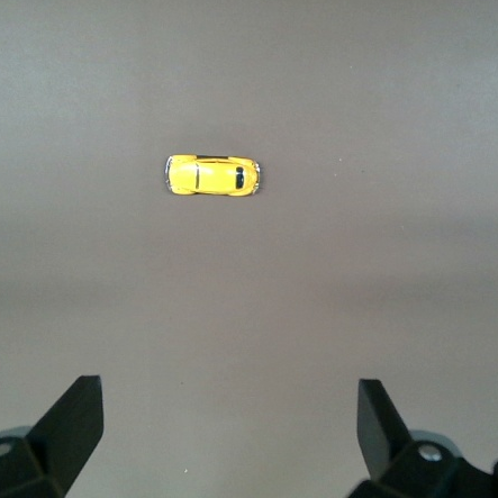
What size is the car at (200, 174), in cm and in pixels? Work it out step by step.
Physical size ~ 11.1 cm
Endpoints: (165, 173), (258, 177)
Size in pixels = sqrt((258 - 165)**2 + (177 - 173)**2) = 93 px
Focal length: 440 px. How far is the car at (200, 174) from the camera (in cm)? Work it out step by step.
Distance from the camera = focal length * physical size / size in pixels = 440 * 11.1 / 93 = 52.5 cm
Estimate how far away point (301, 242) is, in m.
0.559
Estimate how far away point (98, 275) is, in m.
0.564
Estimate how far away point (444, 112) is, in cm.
52.6
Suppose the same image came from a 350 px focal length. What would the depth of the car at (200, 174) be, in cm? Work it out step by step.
Distance from the camera = focal length * physical size / size in pixels = 350 * 11.1 / 93 = 41.8 cm
